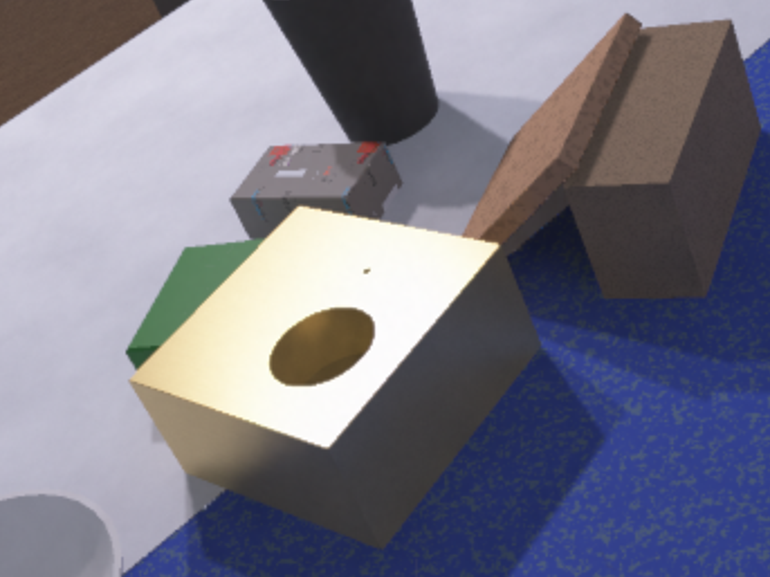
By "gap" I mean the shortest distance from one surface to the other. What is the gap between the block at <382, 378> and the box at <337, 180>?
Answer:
1.6 inches.
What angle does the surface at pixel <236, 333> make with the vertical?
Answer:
90°.
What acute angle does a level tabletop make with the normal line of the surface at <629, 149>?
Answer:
90°.
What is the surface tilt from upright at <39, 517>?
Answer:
29°.
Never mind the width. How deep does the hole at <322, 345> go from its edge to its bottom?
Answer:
1.1 inches.
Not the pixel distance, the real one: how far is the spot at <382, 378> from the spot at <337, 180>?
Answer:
7.7 inches.
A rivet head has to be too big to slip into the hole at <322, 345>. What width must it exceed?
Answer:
1.8 inches.
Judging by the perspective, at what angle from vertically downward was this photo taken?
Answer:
55°.
